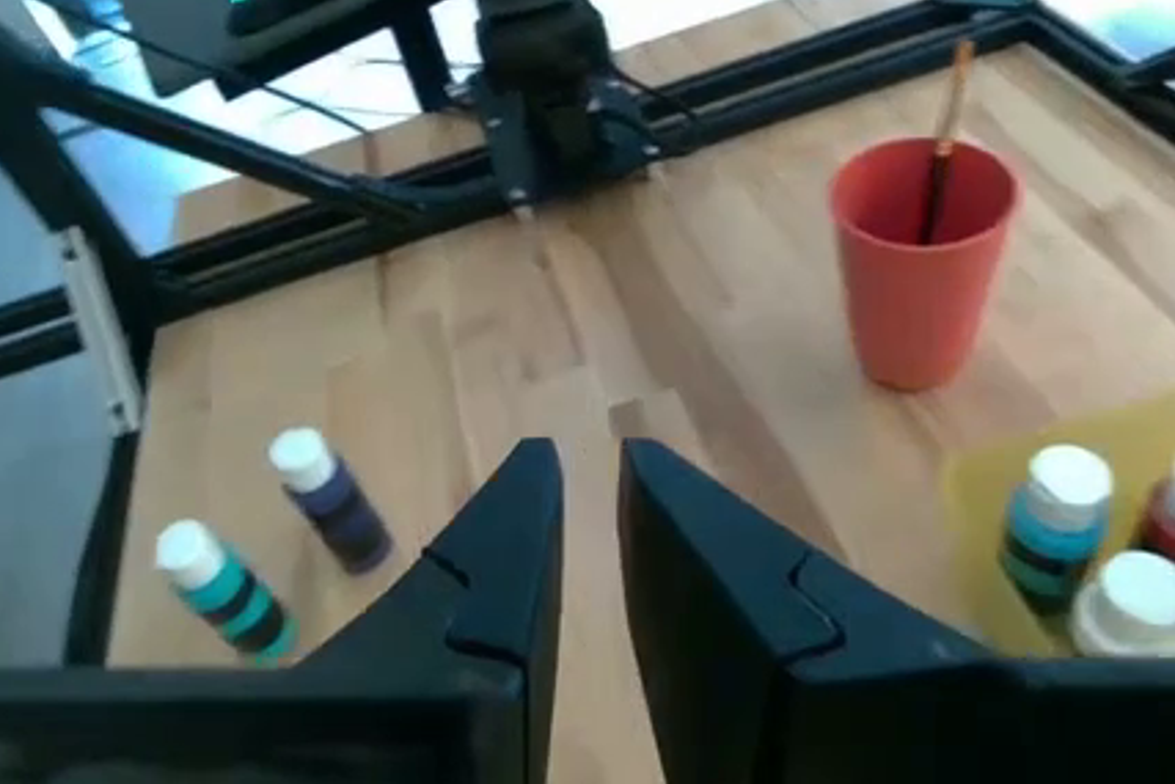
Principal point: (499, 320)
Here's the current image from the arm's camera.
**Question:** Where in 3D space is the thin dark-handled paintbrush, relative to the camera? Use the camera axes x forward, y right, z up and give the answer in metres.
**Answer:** (0.458, 0.220, 0.071)

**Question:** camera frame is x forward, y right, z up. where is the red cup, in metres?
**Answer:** (0.430, 0.195, 0.015)

